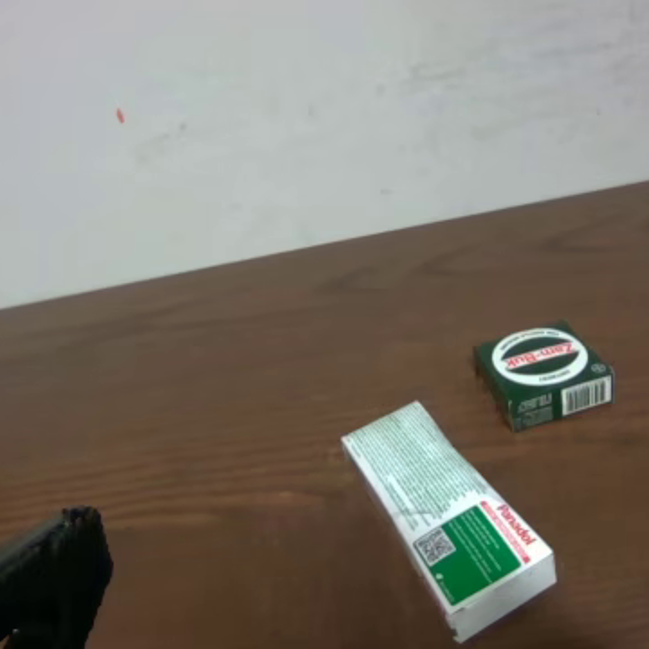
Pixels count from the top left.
Q1. To tow the green Zam-Buk box near column 548, row 377 closer to the centre of the photo, which side of it should the rope be tied to, left or right?
A1. Left

Q2. If I push the green Zam-Buk box near column 548, row 377 from its right side, will it move toward the centre or away from the centre of the photo?
A2. Toward the centre

